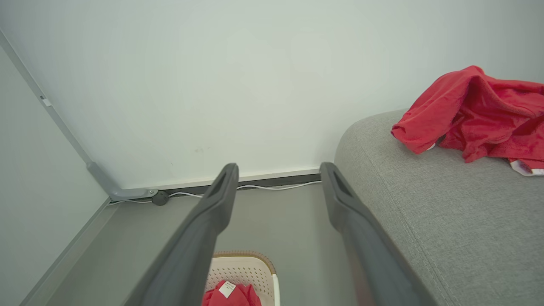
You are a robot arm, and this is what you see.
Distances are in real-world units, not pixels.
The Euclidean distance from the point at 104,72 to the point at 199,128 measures 11.7 inches.
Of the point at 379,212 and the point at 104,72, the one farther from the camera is the point at 104,72.
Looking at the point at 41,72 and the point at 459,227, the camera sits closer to the point at 459,227.
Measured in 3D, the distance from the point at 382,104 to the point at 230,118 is 17.9 inches.
